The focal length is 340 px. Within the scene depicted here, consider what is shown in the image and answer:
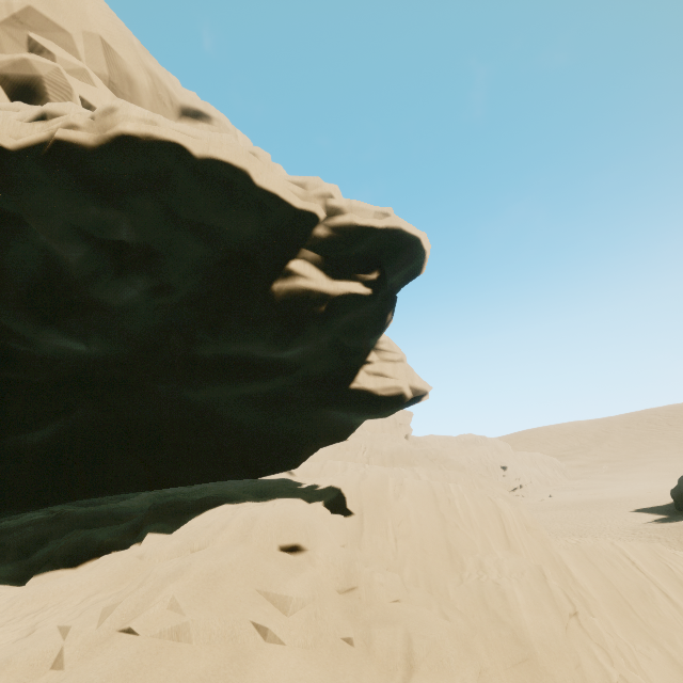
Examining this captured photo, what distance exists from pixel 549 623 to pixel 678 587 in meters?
10.2

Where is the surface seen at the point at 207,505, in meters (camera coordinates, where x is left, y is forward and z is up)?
(4.24, 10.81, -5.19)

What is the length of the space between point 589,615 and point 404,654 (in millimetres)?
11097

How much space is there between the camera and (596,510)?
123 feet

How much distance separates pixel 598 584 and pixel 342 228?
54.6 feet

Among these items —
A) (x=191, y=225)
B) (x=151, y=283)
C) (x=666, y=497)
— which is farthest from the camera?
(x=666, y=497)

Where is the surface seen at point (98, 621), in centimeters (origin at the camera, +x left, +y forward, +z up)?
(302, 425, -349)

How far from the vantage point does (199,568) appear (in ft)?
17.0

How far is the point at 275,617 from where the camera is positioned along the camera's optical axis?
4.92 m

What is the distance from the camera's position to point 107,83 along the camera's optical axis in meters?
20.7

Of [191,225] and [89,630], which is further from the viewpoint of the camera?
[191,225]

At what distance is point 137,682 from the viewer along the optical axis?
3.43m

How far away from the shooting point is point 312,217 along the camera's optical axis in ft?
28.1

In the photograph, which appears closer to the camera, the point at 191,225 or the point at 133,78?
the point at 191,225

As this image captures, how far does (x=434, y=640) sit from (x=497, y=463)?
6627 centimetres

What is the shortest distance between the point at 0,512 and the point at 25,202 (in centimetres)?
783

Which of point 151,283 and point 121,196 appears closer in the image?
point 121,196

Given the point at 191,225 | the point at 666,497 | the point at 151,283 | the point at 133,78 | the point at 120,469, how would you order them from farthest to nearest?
the point at 666,497 → the point at 133,78 → the point at 120,469 → the point at 151,283 → the point at 191,225

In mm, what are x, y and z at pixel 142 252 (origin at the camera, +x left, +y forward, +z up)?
(4496, 7715, 2013)

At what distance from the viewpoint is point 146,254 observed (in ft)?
25.4

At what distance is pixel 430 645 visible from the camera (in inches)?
230

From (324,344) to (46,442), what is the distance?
319 inches

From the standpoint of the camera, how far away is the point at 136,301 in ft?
28.0
